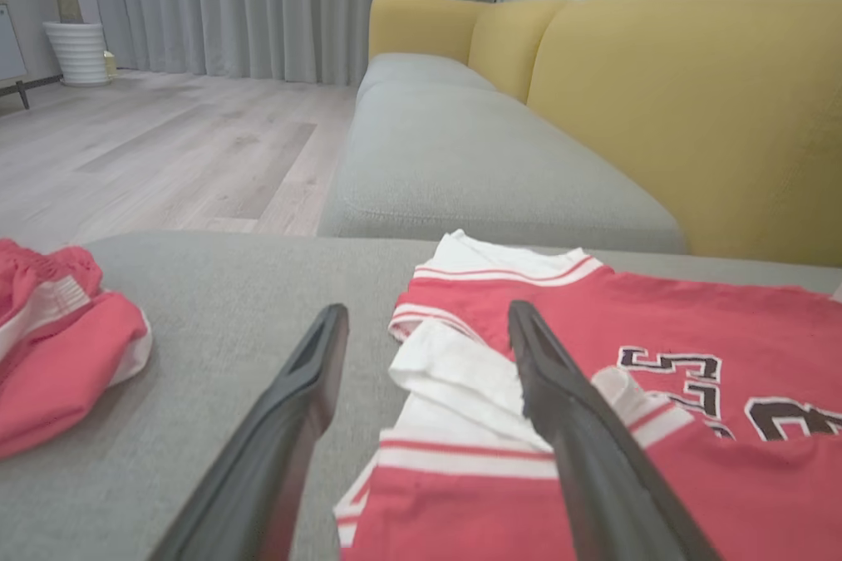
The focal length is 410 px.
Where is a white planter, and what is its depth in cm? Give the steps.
Position in the image: (79, 53)
Edge pixels: (56, 55), (104, 49)
Size in the image = √((104 − 56)² + (55 − 49)²) = 48 px
True size ≈ 28.2 cm
Distance = focal length × true size ÷ size in the image = 410 × 28.2 ÷ 48 = 240.9 cm
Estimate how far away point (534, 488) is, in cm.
17.5
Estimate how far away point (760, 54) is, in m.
0.56
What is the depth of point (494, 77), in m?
1.88
